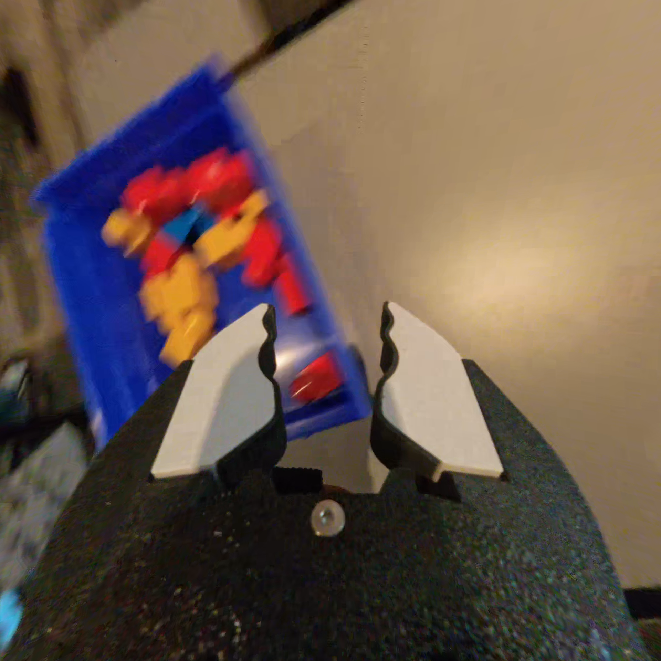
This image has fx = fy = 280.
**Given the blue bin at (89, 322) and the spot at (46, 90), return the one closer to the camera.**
Depth-wise, of the blue bin at (89, 322) and the spot at (46, 90), the nearer is the blue bin at (89, 322).

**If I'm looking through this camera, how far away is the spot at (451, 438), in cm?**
The camera is separated from the spot at (451, 438) by 6.9 cm.

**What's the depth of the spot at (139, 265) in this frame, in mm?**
In camera coordinates, the spot at (139, 265) has a depth of 316 mm.

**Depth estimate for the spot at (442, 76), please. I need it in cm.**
From the lens, the spot at (442, 76) is about 26.0 cm away.

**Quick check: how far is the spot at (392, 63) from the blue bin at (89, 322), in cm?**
The distance separating the spot at (392, 63) and the blue bin at (89, 322) is roughly 37.7 cm.

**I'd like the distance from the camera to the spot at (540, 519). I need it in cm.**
The spot at (540, 519) is at a depth of 5.4 cm.

